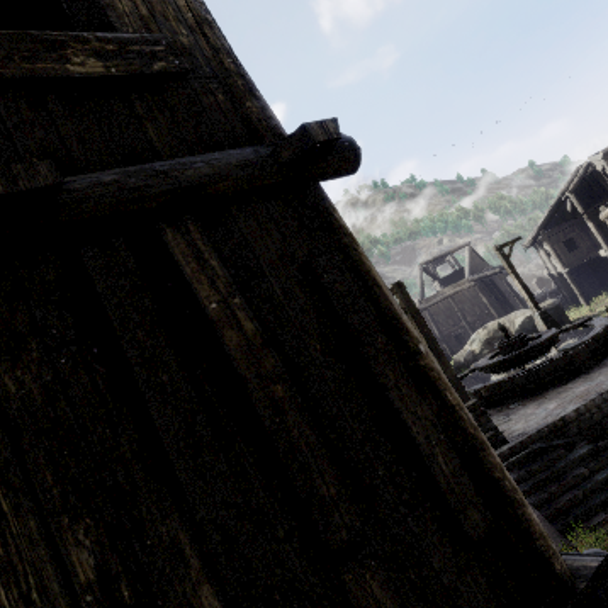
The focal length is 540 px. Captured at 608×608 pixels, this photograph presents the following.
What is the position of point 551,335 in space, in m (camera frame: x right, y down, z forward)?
(8.30, 0.87, 20.39)

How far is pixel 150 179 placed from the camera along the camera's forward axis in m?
2.60

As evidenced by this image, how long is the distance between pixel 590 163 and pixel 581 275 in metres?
8.85

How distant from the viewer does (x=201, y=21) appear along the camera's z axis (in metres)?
3.41

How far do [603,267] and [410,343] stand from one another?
158 ft

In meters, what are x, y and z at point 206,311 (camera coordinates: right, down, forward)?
(-0.47, 0.02, 2.56)

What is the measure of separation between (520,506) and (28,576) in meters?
2.46

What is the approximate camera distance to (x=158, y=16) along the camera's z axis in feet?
10.6

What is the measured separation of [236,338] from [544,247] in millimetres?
45129

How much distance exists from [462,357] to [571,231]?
39.2 feet

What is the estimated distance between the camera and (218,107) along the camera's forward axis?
324 centimetres

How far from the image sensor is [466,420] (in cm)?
326

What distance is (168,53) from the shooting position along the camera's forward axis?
3050 mm

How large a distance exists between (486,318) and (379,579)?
152 ft

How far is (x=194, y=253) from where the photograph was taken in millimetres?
2647

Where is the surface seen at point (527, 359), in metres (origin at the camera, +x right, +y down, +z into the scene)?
(7.43, 1.67, 20.25)

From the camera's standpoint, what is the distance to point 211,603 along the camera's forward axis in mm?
2189

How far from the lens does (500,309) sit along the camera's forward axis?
157ft
